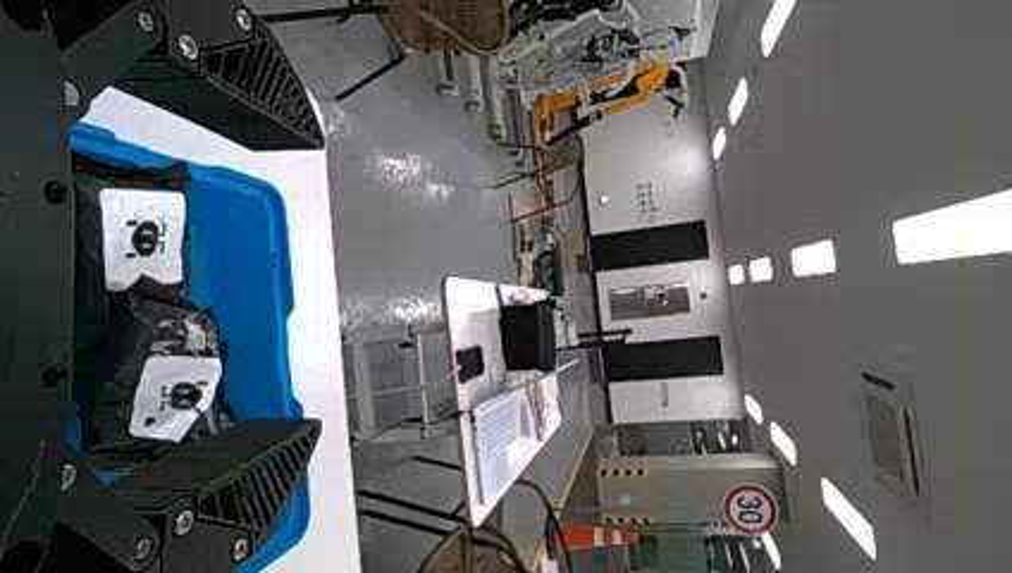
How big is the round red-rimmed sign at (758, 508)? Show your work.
True size ≈ 45.1 cm
Opposite edges: (724, 508), (779, 508)
Apparent size = 779 - 724 = 55 px
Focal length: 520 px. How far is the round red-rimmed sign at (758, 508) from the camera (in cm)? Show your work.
Depth = focal length · true size / apparent size = 520 · 45.1 / 55 = 426.4 cm
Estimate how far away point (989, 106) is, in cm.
226.0
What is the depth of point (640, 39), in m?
3.782
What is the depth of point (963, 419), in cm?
272.7
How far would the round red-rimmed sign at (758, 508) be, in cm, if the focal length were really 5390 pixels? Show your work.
Depth = focal length · true size / apparent size = 5390 · 45.1 / 55 = 4419.8 cm
